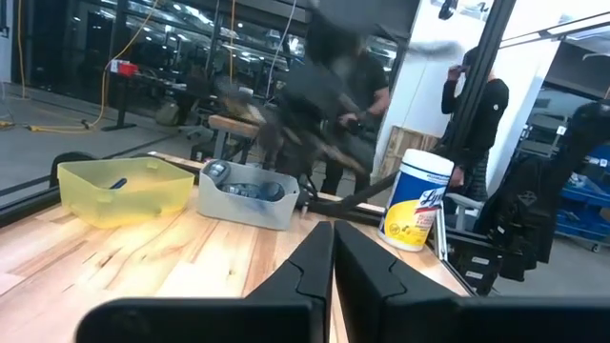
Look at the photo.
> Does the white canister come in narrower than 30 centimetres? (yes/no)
Yes.
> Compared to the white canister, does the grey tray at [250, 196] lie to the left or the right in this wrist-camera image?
Left.
